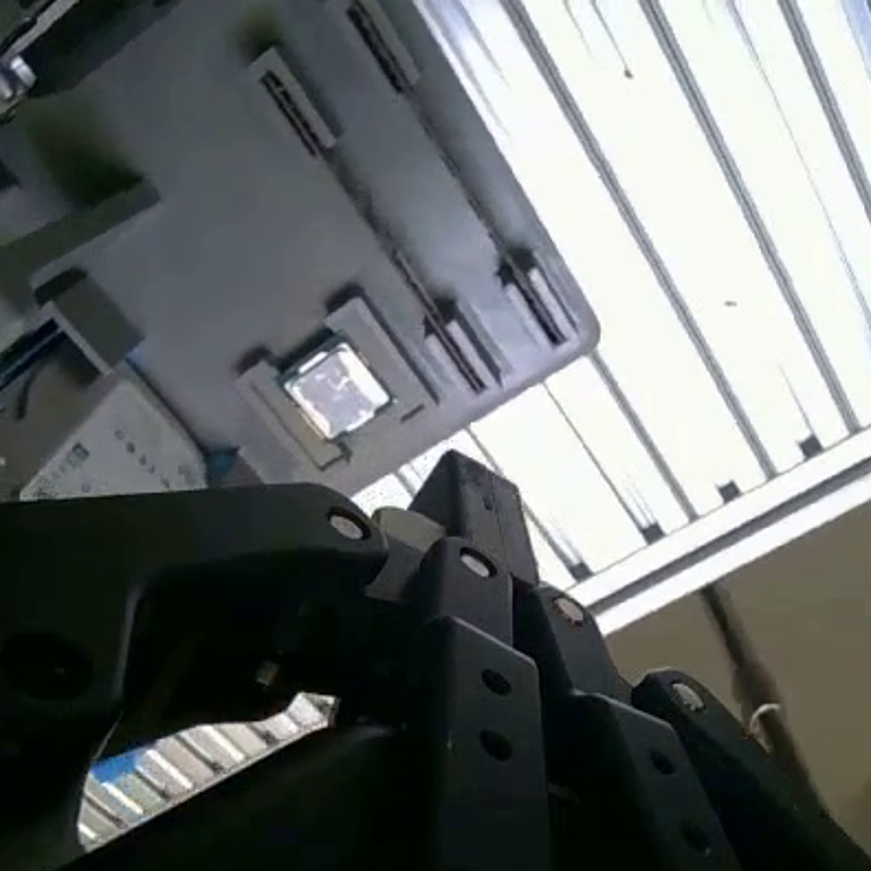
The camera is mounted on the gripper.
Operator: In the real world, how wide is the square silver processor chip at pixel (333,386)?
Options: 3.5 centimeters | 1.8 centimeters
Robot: 3.5 centimeters
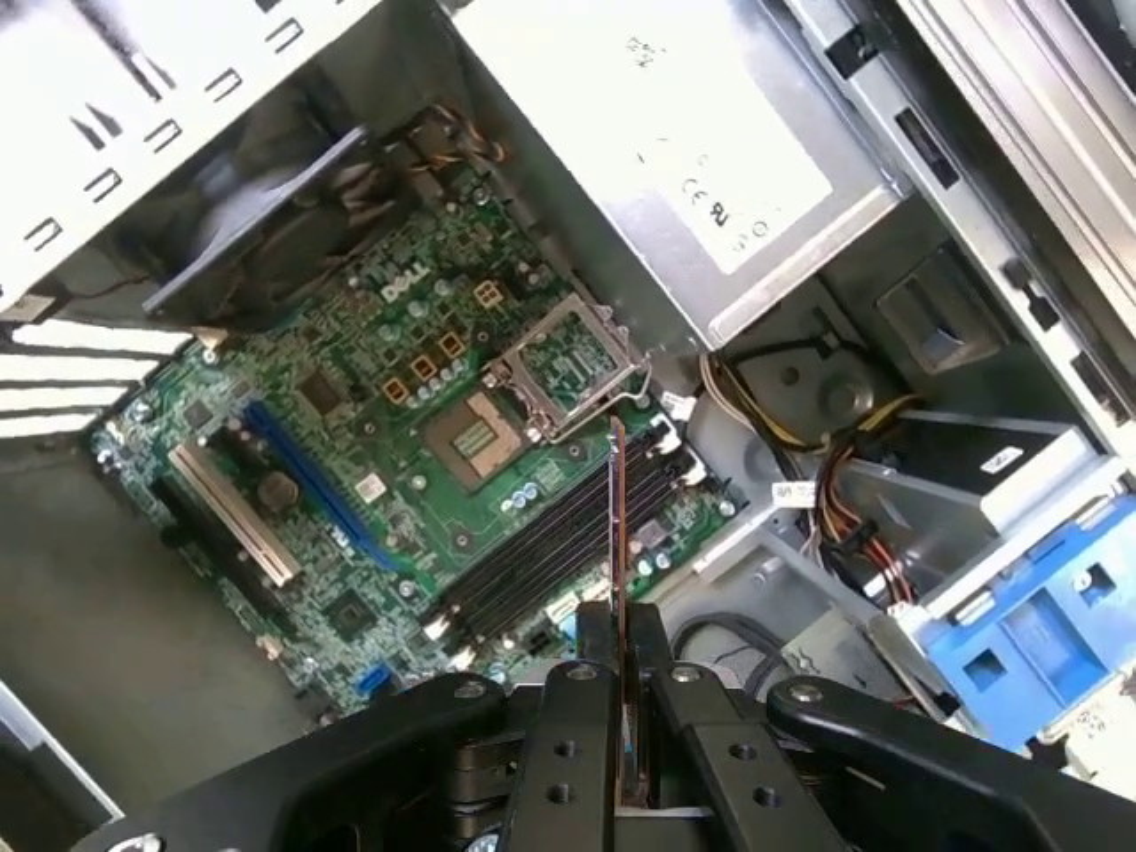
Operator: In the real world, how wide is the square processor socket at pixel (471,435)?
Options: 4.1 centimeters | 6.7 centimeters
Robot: 4.1 centimeters
